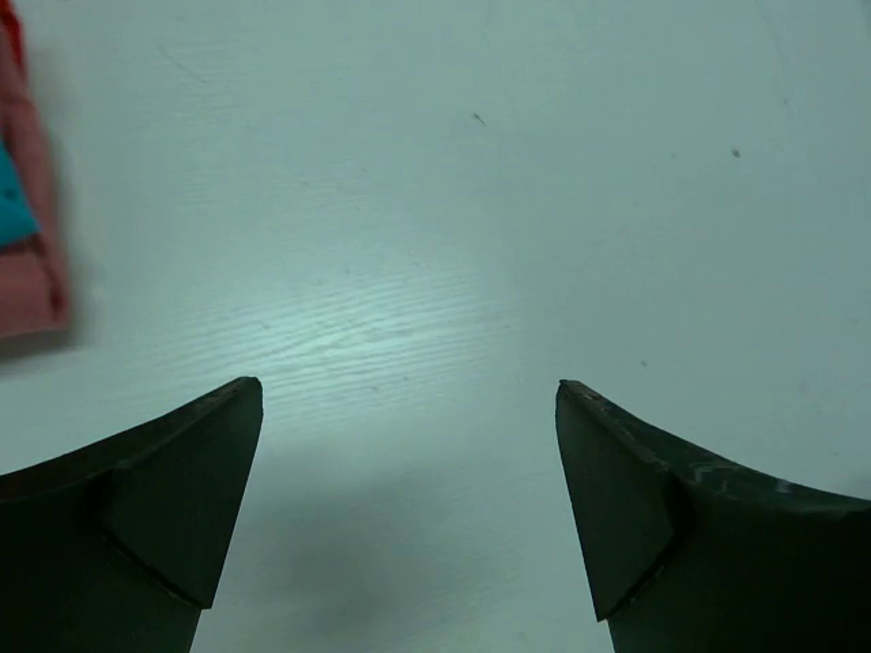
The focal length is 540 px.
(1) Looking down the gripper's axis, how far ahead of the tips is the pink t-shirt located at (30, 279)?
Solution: 3.4 inches
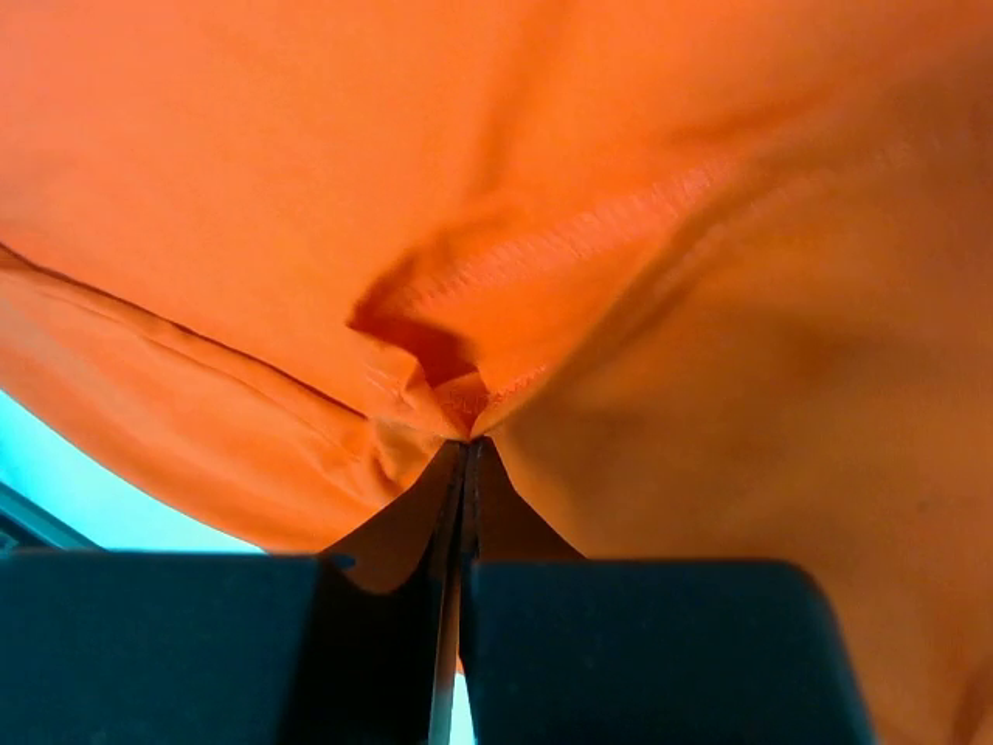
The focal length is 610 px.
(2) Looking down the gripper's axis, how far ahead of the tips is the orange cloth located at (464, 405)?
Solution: 1.0 inches
